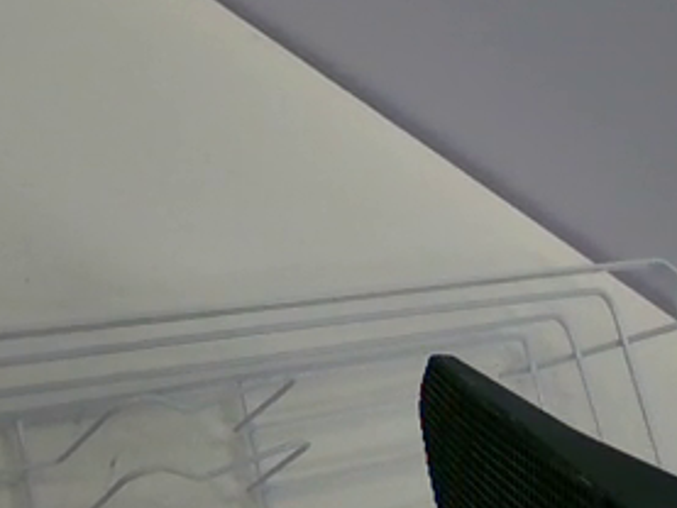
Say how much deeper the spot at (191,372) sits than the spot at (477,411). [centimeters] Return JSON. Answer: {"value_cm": 33.0}
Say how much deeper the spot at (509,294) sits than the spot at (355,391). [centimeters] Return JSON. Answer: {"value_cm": 9.0}
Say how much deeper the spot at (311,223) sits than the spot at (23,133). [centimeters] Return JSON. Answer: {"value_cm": 8.4}
